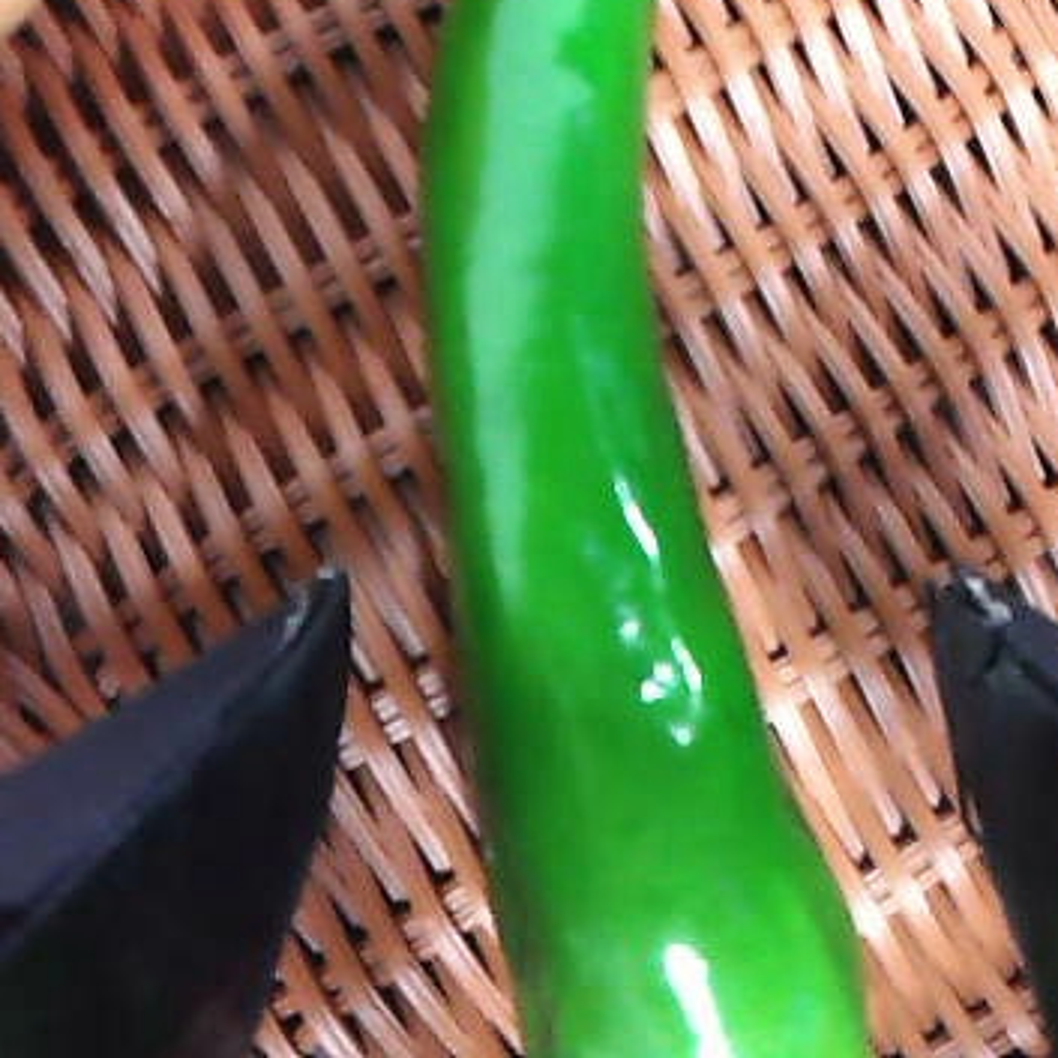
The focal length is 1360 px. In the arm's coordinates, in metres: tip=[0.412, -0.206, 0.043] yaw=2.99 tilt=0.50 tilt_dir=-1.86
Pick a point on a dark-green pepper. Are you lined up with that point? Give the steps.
Dark-green pepper: pixel (672, 921)
Spot straight below the gripper: (645, 615)
Error right in the image ~ 0.002 m
Error up in the image ~ -0.025 m
Image right, in the arm's axes = (cos(yaw), sin(yaw)) = (cos(2.99), sin(2.99)) = (-0.989, 0.151)
Image up, in the arm's axes = (-sin(yaw), cos(yaw)) = (-0.151, -0.989)
Move = error right * image right + error up * image up = 0.002 * (-0.989, 0.151) + (-0.025) * (-0.151, -0.989) = (0.002, 0.025) m
Target = tip + move = (0.412, -0.206) + (0.002, 0.025) = (0.414, -0.181) m
Distance to move = sqrt(0.002**2 + 0.025**2) = 0.025 m
Lined up (within 0.02 m)? 0.025 >= 0.02, so no
